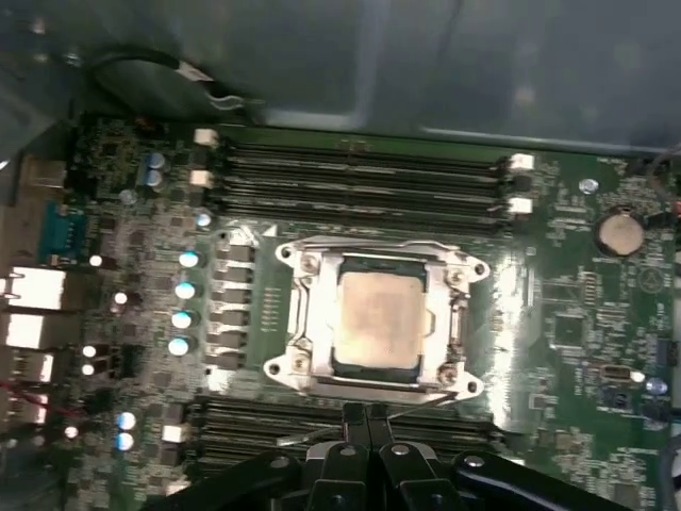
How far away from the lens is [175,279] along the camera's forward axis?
205 millimetres

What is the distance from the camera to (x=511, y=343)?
201mm

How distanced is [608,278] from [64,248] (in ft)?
0.864

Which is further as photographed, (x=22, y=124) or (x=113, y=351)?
(x=113, y=351)

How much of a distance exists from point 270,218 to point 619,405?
0.189 m

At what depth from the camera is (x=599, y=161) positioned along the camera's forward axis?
8.23 inches

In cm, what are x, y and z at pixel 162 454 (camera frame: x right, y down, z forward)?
(-7.6, 8.4, 18.2)

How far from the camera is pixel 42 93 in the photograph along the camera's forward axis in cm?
15.6

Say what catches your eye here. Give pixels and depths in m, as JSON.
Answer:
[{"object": "cpu cover", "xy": [378, 257], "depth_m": 0.200}]

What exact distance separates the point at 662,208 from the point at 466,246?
99 millimetres

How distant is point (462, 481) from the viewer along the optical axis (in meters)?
0.105

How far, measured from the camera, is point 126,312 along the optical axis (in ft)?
0.669

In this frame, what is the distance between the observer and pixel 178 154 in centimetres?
21.2

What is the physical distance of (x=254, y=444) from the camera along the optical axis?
19.6 centimetres

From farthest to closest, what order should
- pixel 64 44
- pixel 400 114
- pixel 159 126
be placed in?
1. pixel 159 126
2. pixel 400 114
3. pixel 64 44

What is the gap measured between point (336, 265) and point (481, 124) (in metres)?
0.093

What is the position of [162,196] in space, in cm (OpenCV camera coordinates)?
(-8.7, -3.2, 21.0)
